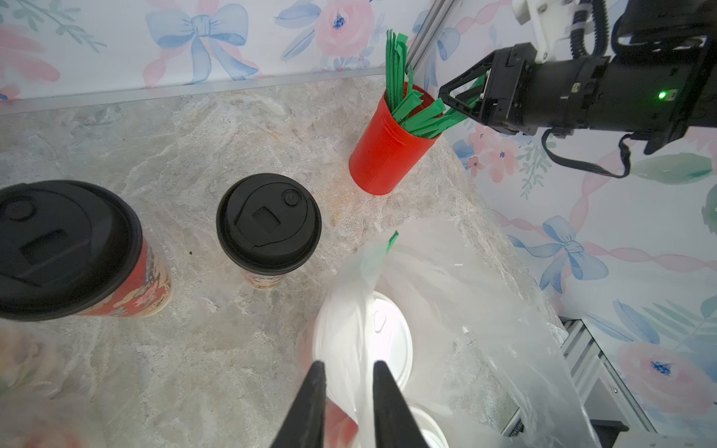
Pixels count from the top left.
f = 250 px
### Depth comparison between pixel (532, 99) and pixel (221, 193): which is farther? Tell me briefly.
Of the pair pixel (532, 99) and pixel (221, 193), the one farther out is pixel (221, 193).

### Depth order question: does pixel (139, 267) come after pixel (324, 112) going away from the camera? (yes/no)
no

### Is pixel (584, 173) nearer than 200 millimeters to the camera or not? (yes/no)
no

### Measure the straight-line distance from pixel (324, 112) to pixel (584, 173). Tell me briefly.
Straight-line distance, pixel (324, 112) to pixel (584, 173): 516 millimeters.

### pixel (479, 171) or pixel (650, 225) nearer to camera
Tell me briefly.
Looking at pixel (479, 171) and pixel (650, 225), what sits nearer the lens is pixel (650, 225).

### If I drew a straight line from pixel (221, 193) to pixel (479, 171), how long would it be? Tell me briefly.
The distance of pixel (221, 193) from pixel (479, 171) is about 598 millimeters.

